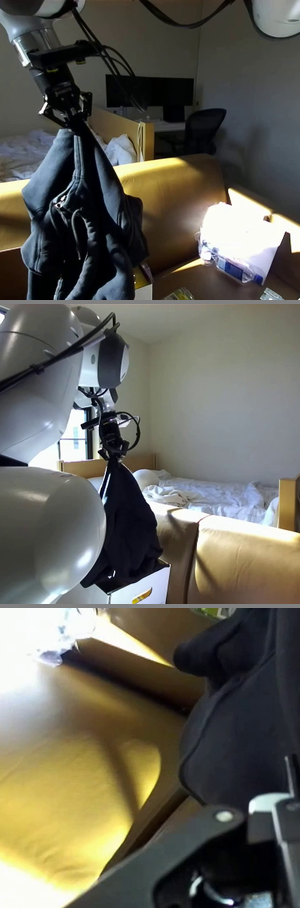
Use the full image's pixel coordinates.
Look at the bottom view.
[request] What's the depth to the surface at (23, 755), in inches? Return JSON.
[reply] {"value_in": 26.5}
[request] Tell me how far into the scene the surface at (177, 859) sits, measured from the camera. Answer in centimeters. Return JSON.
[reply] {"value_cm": 10.7}
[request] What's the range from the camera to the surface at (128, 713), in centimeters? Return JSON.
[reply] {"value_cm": 80.0}
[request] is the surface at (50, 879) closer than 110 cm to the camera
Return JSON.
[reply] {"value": true}
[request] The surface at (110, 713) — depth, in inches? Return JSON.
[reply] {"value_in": 31.0}
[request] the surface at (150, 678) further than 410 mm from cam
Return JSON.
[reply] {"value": true}
